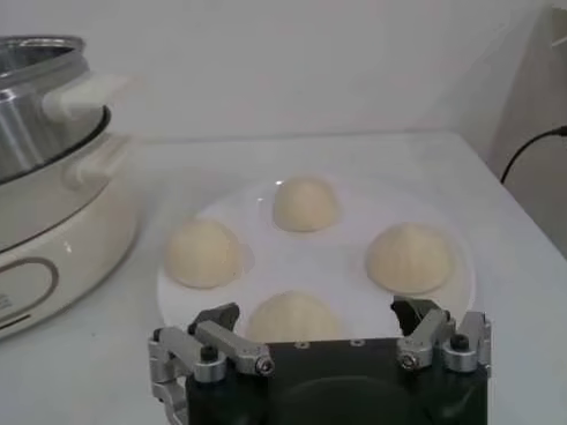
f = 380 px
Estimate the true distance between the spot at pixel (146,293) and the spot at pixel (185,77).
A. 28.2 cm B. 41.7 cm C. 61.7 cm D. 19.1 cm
B

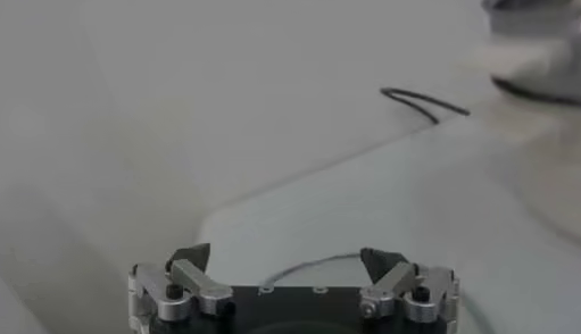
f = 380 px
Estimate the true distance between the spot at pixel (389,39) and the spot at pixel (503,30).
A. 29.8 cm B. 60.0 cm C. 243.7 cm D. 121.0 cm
A

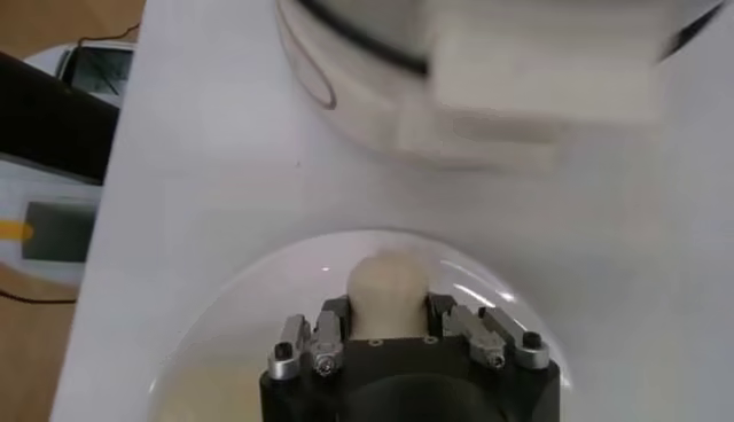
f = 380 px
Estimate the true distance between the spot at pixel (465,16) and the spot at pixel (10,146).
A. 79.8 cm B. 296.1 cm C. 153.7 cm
A

